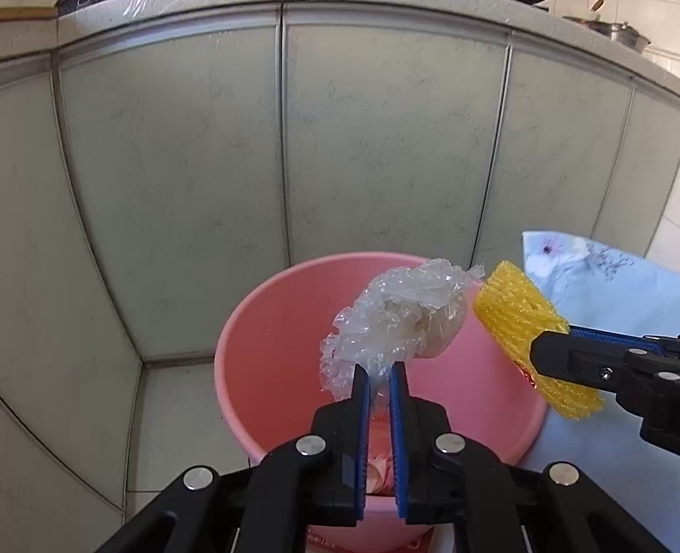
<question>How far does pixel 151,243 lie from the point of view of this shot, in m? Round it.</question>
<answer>Its depth is about 0.59 meters.</answer>
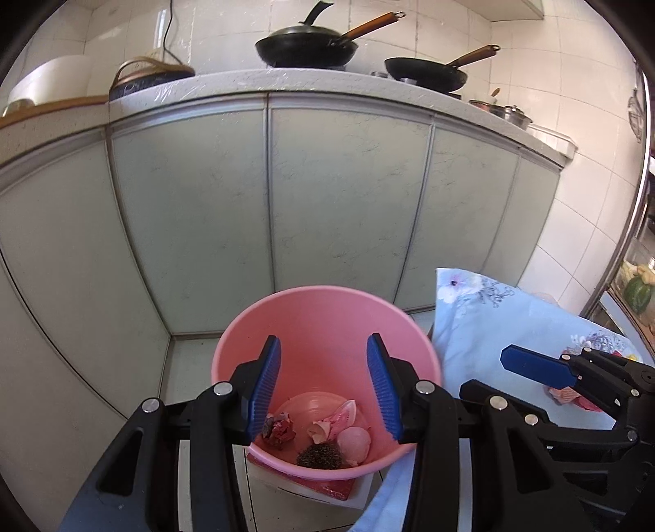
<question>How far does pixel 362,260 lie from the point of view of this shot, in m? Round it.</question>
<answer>Its depth is about 0.71 meters.</answer>
